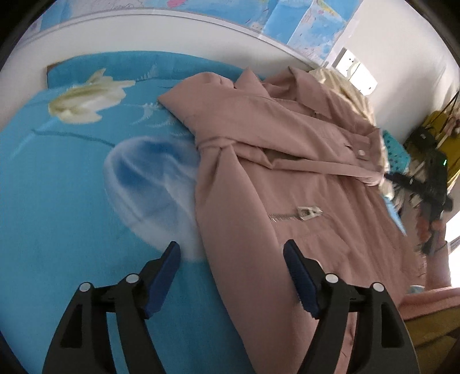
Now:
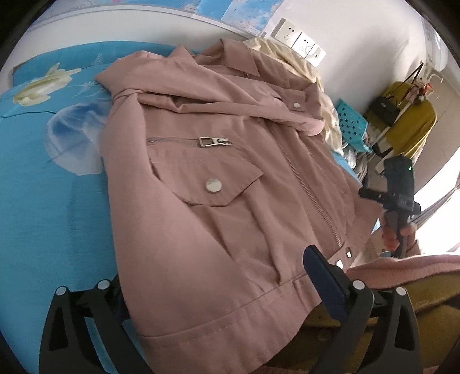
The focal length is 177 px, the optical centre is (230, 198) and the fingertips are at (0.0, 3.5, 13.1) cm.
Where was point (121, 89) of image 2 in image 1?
[210, 135]
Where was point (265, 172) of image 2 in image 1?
[349, 245]
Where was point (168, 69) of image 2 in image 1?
[259, 113]
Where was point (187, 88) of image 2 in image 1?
[280, 141]
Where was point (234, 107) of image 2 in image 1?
[322, 165]
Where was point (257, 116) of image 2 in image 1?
[337, 174]
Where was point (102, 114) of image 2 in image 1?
[185, 162]
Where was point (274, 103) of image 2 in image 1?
[348, 156]
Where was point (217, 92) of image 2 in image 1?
[305, 145]
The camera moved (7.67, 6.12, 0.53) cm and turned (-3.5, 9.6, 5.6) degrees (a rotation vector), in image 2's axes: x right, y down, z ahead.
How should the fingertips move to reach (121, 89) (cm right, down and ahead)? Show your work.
Match in image 1: (210, 135)
Lens distortion: too large to triangulate
Depth by eye ≈ 15.1 cm
Right of the camera ≈ -13.1 cm
Down from the camera ≈ -13.0 cm
From the fingertips = (right, down, depth) − fingertips = (-13.1, -13.0, 15.1) − (0.0, 3.5, 13.1) = (-13.1, -16.5, 2.0) cm
Would the fingertips close on that exact spot? no
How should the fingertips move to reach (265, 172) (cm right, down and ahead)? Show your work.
Match in image 1: (349, 245)
Lens distortion: too large to triangulate
Depth by eye ≈ 19.7 cm
Right of the camera = (x − centre x) × depth / focal length = (265 − 230) × 19.7 / 177 = 3.9 cm
Down from the camera = (y − centre y) × depth / focal length = (172 − 198) × 19.7 / 177 = -2.9 cm
From the fingertips = (right, down, depth) − fingertips = (3.9, -2.9, 19.7) − (0.0, 3.5, 13.1) = (3.9, -6.4, 6.6) cm
Would the fingertips close on that exact spot? no
